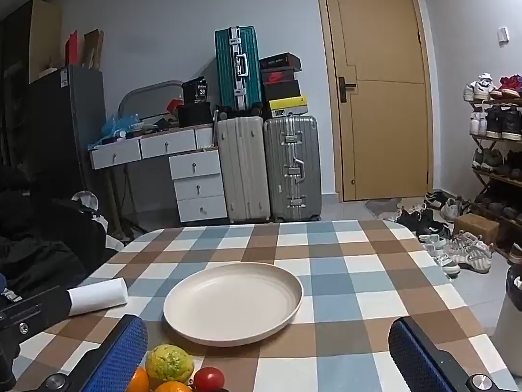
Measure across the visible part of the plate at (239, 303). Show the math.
Physical size ≈ 20.3 cm
Edge pixels: (166, 320), (302, 288)
Size in pixels = √((302 − 166)² + (320 − 288)²) = 140 px
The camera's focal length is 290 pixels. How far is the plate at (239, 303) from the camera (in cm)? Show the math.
Depth = focal length × physical size / size in pixels = 290 × 20.3 / 140 = 42.0 cm
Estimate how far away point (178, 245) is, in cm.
70.5
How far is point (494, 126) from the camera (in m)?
1.244
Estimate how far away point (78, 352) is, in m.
0.343
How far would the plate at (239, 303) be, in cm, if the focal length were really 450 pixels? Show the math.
Depth = focal length × physical size / size in pixels = 450 × 20.3 / 140 = 65.2 cm
